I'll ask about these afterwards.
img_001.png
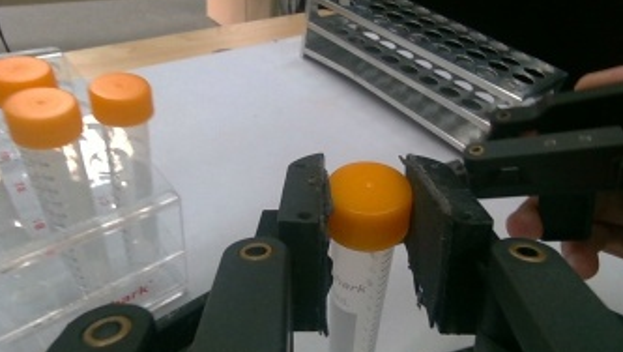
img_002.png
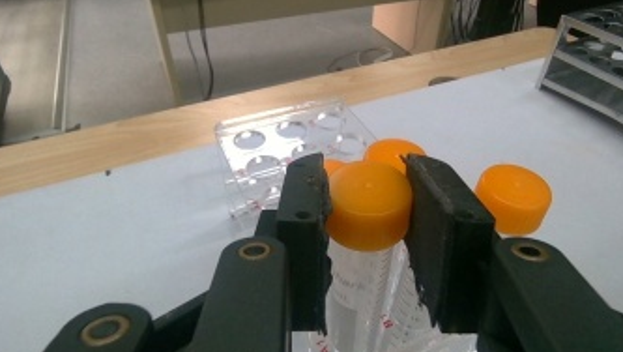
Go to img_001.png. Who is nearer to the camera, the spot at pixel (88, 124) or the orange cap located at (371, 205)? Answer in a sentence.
Between the spot at pixel (88, 124) and the orange cap located at (371, 205), the one that comes first in depth is the orange cap located at (371, 205).
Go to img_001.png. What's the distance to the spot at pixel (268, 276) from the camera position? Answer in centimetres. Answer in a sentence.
Looking through the camera, the spot at pixel (268, 276) is about 6.6 centimetres away.
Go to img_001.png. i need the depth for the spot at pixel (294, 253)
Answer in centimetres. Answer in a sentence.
The spot at pixel (294, 253) appears at a camera distance of 8.0 centimetres.
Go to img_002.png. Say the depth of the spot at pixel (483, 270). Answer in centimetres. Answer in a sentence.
The spot at pixel (483, 270) is at a depth of 7.6 centimetres.
